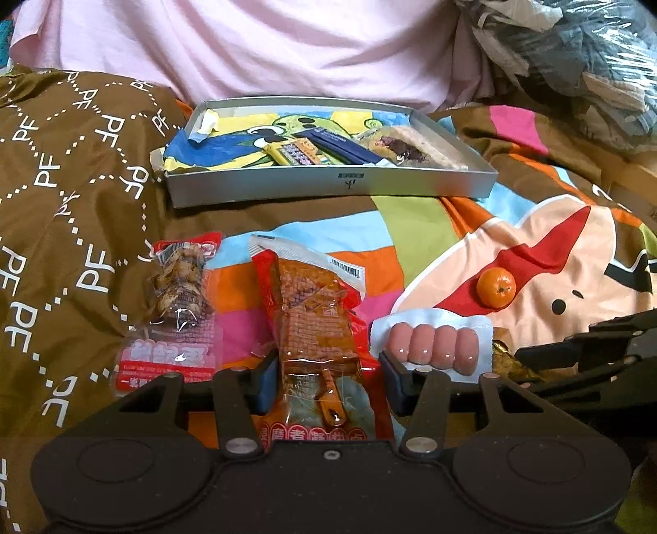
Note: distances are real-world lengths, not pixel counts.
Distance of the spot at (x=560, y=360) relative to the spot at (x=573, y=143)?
Around 17.5 in, point to point.
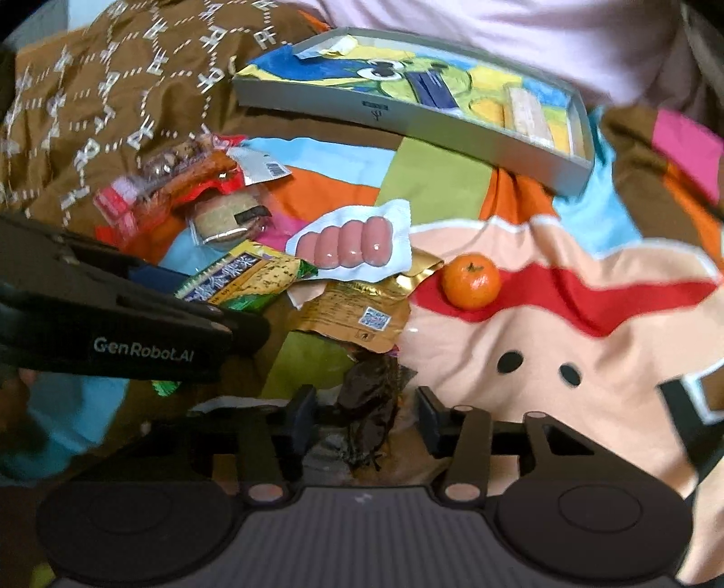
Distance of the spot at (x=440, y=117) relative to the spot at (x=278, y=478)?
Around 10.0 in, point to point.
